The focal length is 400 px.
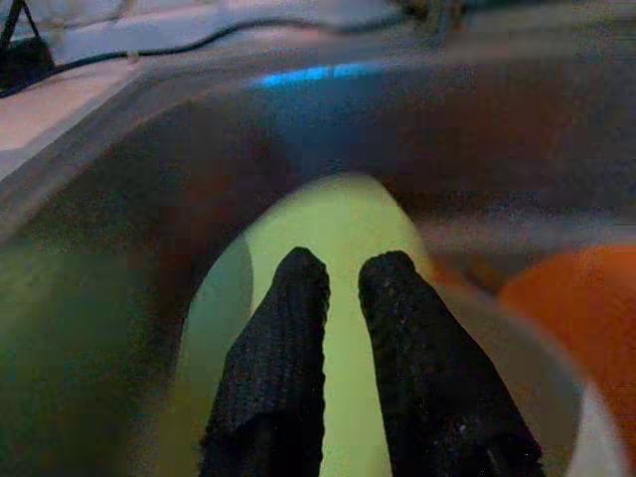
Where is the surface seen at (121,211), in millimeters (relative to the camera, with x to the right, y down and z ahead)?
(-133, -16, 270)

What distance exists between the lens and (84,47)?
0.401m

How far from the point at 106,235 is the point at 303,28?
250 mm

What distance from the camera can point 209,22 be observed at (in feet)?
1.244

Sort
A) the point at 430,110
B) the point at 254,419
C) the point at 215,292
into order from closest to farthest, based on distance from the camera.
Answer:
the point at 254,419 → the point at 215,292 → the point at 430,110

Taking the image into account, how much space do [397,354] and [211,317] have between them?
0.214m

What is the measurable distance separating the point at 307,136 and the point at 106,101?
164 millimetres

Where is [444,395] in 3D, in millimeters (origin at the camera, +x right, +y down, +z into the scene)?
(19, 24, 59)

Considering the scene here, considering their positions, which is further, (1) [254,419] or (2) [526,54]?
(2) [526,54]

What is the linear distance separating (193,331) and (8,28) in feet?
1.162

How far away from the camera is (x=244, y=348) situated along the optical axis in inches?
2.66

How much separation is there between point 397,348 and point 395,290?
0.046ft

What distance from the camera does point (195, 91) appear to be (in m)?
0.318

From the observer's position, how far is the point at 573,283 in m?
0.296

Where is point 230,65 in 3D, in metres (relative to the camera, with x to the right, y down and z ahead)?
(-0.076, -0.148, 0.346)

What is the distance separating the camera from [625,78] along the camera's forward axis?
281mm

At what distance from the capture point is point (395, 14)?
348mm

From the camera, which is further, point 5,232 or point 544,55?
point 544,55

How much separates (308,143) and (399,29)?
129 millimetres

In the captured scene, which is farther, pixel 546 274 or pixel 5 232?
pixel 546 274

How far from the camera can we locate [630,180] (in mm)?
312

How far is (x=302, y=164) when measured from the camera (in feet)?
1.150

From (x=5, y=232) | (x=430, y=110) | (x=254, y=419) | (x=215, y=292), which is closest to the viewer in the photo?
(x=254, y=419)
